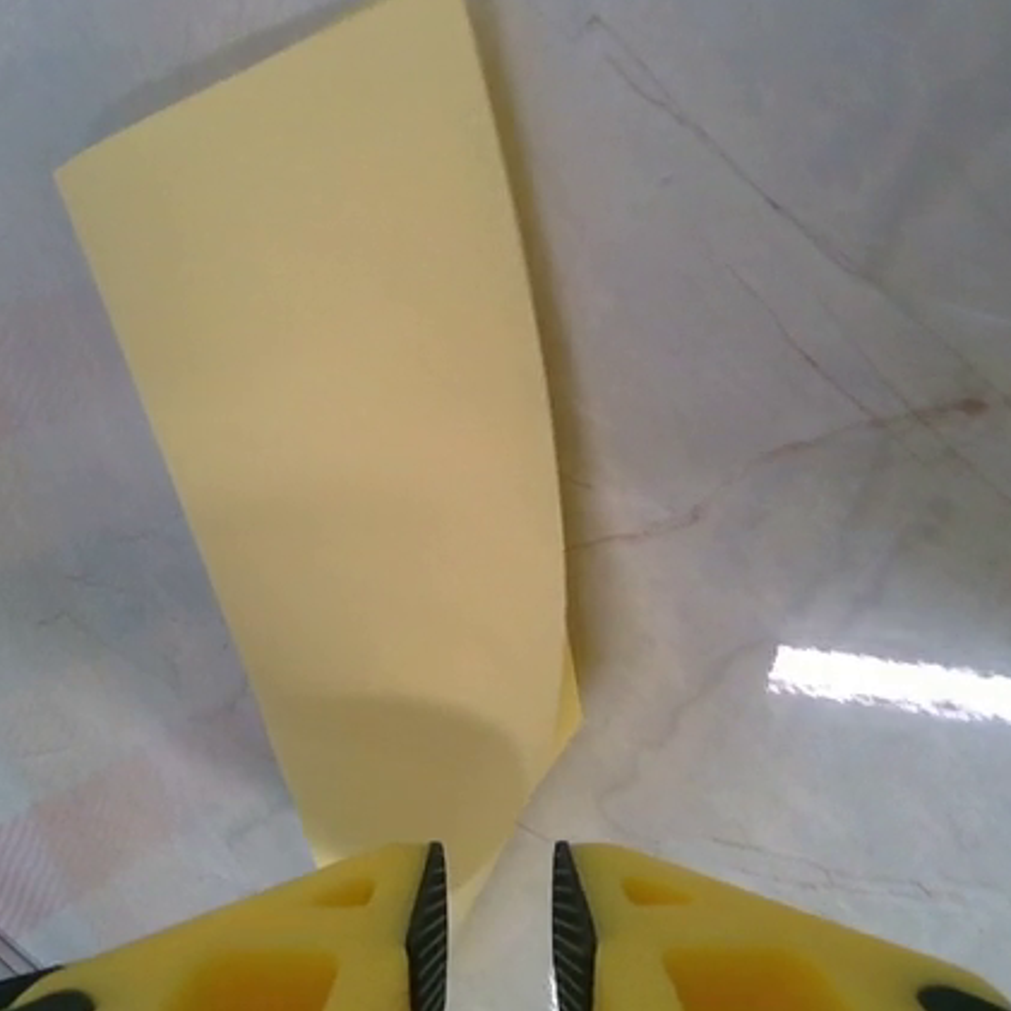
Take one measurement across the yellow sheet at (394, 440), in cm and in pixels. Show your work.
Actual size ≈ 12.4 cm
Endpoints: (252, 69), (530, 794)
Size in the image = sqrt((530 - 252)^2 + (794 - 69)^2) = 776 px
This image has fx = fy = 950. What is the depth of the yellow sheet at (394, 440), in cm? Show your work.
Depth = focal length * actual size / size in the image = 950 * 12.4 / 776 = 15.2 cm
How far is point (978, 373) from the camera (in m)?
0.09
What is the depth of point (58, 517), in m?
0.26
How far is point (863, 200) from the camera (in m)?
0.09
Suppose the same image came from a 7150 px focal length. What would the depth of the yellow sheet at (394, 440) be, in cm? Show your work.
Depth = focal length * actual size / size in the image = 7150 * 12.4 / 776 = 114.3 cm
